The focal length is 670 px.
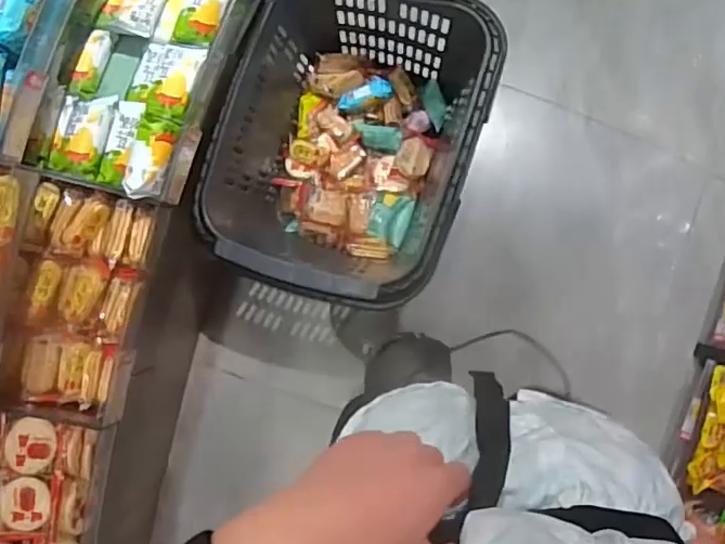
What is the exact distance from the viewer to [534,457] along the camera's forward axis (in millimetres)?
492

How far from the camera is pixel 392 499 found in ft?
1.258

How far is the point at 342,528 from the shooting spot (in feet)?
1.209

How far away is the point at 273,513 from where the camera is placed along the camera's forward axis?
0.364 meters

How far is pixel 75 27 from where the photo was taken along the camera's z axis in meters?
0.739

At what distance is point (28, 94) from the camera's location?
647mm

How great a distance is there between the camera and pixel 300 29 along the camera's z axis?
112.7 centimetres
